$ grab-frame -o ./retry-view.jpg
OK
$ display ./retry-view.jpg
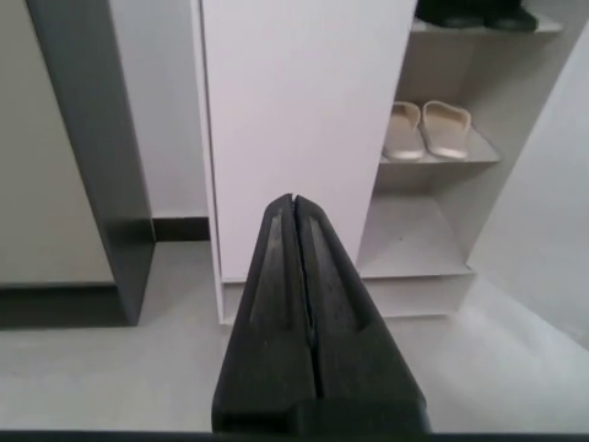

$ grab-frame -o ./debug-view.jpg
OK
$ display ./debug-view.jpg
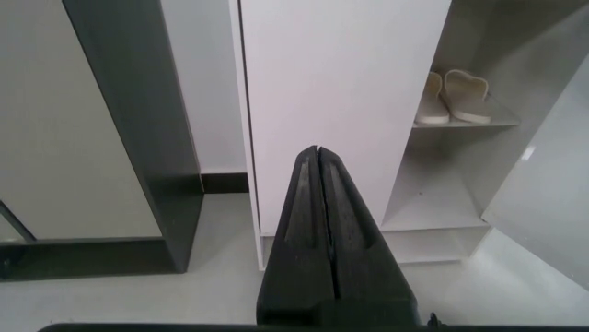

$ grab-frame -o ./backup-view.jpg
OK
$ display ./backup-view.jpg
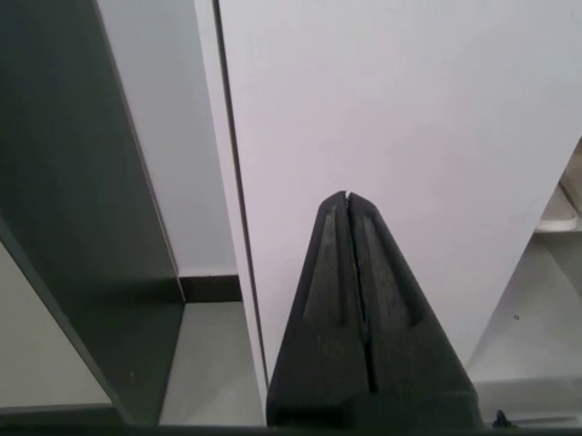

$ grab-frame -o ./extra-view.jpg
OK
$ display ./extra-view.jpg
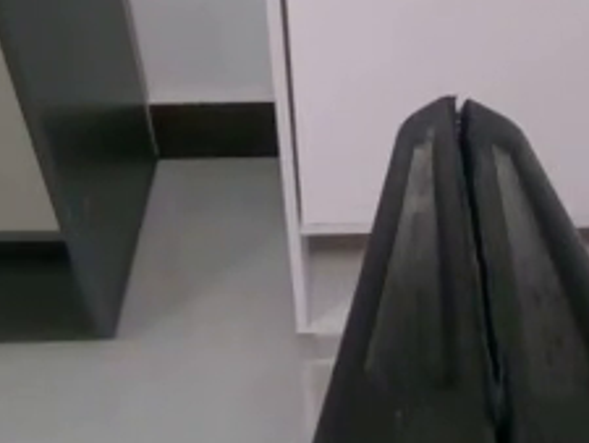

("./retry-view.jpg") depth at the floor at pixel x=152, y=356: 65.7 cm
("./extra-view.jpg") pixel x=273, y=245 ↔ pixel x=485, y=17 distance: 34.0 cm
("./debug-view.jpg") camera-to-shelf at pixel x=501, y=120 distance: 48.5 cm
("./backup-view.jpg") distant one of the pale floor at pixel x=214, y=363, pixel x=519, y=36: The pale floor at pixel x=214, y=363
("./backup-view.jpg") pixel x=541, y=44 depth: 20.4 cm
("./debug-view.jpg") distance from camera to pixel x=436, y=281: 61.2 cm
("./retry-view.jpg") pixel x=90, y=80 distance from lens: 51.0 cm
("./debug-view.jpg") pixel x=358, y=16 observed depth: 31.1 cm
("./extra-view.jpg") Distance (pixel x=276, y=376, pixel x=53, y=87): 27.2 cm
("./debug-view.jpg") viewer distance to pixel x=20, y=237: 49.0 cm
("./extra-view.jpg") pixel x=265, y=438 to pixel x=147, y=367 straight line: 11.4 cm
